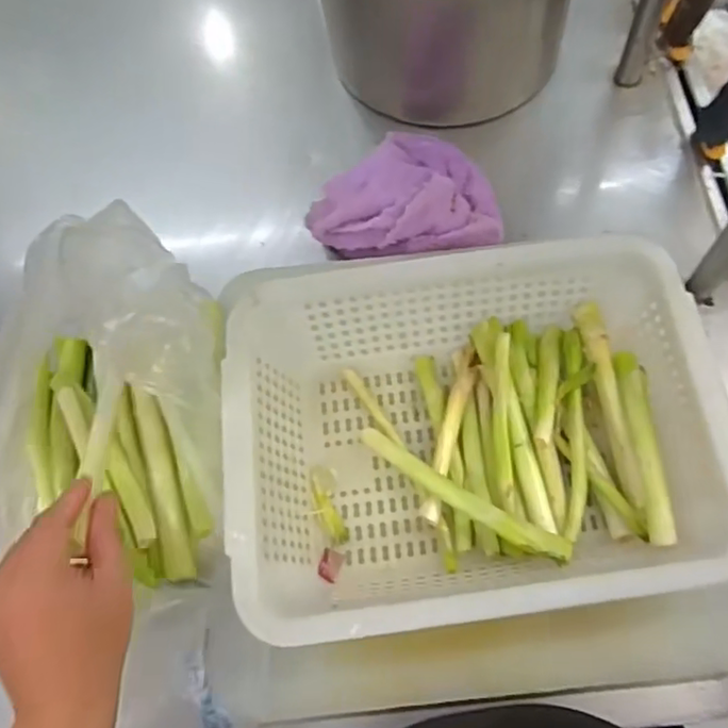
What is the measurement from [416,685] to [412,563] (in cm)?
7.8

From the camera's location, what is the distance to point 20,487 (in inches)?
17.11

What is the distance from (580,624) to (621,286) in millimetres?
247

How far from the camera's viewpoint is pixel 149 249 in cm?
46.4

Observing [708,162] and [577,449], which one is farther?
[708,162]

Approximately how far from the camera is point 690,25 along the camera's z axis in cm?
63.0

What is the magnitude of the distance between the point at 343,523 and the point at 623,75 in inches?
20.62

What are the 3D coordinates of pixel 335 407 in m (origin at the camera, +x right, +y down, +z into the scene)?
(-0.021, 0.034, 0.526)

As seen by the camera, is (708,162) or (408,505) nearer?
(408,505)

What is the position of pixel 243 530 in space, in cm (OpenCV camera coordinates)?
(-7.1, 9.9, 40.2)

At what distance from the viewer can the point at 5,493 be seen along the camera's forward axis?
42.2 cm

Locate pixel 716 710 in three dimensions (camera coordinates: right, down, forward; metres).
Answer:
(0.263, 0.258, 0.478)

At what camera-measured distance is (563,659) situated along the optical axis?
0.450 meters

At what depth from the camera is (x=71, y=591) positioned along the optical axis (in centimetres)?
36.1

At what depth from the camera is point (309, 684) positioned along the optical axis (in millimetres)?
427

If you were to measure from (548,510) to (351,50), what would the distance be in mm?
471

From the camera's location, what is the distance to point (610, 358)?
47.2 centimetres

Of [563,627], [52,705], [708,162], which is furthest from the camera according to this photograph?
[708,162]

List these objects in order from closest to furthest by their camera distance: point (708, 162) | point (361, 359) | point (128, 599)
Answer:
point (128, 599) → point (361, 359) → point (708, 162)

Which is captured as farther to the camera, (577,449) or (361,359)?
(361,359)

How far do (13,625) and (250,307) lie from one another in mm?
225

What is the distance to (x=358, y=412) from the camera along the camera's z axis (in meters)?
0.521

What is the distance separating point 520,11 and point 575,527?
458mm
